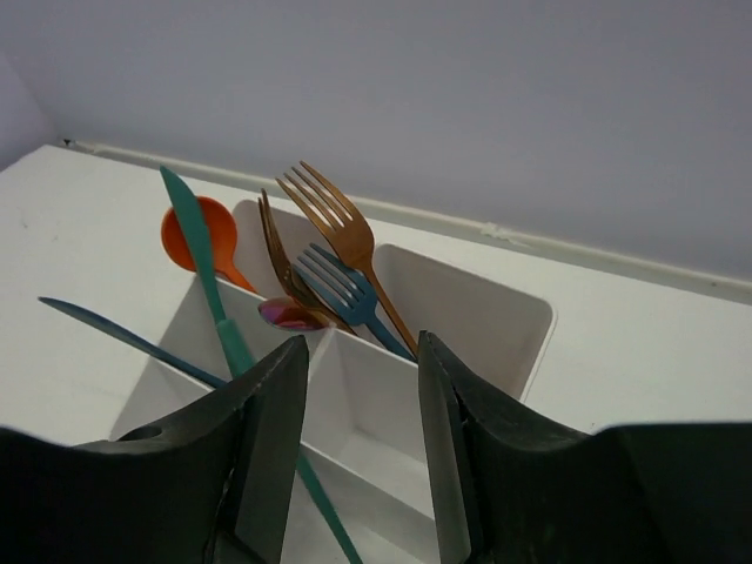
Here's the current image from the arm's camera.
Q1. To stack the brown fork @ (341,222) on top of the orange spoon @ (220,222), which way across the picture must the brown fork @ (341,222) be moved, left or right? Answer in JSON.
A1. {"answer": "left"}

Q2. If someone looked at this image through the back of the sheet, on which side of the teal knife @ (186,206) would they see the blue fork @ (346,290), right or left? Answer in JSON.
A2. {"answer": "left"}

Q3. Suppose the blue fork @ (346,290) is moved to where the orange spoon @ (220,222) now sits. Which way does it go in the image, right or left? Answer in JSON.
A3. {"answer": "left"}

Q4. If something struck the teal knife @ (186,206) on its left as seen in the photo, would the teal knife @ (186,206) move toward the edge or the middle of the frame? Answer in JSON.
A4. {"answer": "the middle"}

